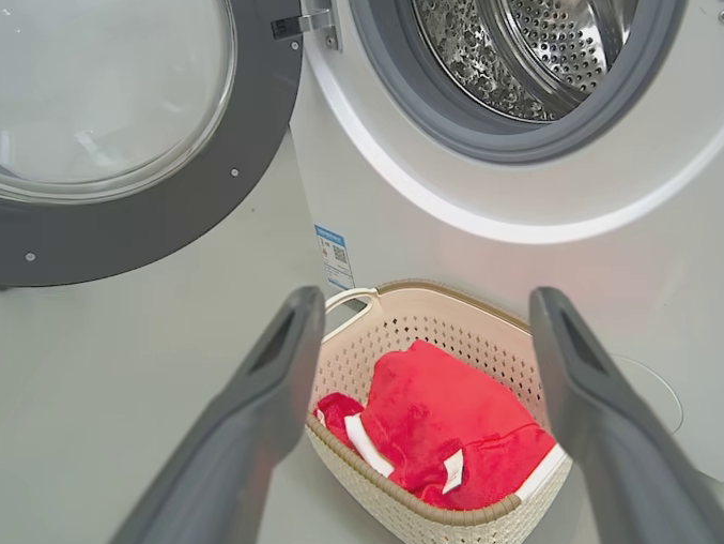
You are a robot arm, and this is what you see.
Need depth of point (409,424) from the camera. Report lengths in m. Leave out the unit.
0.463
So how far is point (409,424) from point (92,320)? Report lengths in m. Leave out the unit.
0.663
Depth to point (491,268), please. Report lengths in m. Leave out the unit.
0.537
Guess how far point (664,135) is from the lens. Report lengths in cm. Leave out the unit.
37.9
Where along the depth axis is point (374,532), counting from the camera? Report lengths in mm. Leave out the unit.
510
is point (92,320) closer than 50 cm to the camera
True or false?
False
